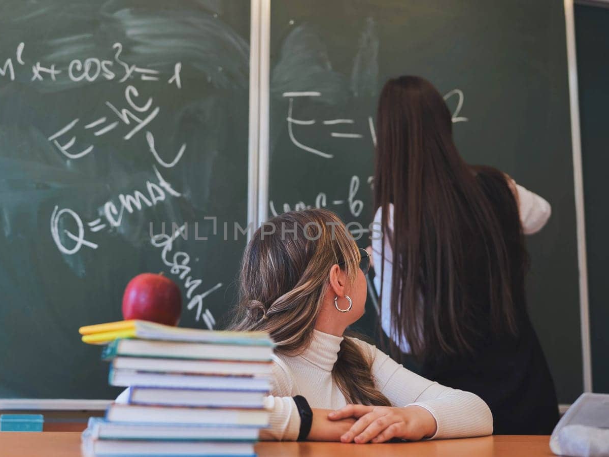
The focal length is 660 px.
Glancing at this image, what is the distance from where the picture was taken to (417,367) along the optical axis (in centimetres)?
196

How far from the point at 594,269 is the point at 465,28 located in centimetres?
93

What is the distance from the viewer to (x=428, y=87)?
7.07ft

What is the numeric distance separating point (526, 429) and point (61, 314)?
1298mm

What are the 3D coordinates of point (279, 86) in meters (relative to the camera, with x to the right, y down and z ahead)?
(-0.08, -0.45, 2.09)

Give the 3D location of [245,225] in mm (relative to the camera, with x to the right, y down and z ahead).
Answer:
(-181, -10, 2000)

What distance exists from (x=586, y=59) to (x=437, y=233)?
105cm

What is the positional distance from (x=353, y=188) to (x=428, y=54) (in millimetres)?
549

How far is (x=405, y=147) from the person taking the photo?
2.02m

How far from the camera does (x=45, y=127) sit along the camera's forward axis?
1904 mm

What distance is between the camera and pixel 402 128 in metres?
2.05

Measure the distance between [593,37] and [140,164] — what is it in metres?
1.68

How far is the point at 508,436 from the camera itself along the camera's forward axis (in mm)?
1180

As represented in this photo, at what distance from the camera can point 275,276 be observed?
130 cm

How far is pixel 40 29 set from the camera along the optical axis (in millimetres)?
1951

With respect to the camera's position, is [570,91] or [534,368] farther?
[570,91]

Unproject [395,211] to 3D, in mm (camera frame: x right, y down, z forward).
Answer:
(266, -49, 1953)

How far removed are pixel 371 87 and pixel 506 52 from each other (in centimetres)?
52

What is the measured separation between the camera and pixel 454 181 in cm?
195

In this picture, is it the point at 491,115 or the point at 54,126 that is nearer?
the point at 54,126

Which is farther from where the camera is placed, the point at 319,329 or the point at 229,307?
the point at 229,307

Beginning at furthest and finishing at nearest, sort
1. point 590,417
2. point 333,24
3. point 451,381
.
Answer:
1. point 333,24
2. point 451,381
3. point 590,417

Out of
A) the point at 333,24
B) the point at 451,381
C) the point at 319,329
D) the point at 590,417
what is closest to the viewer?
the point at 590,417
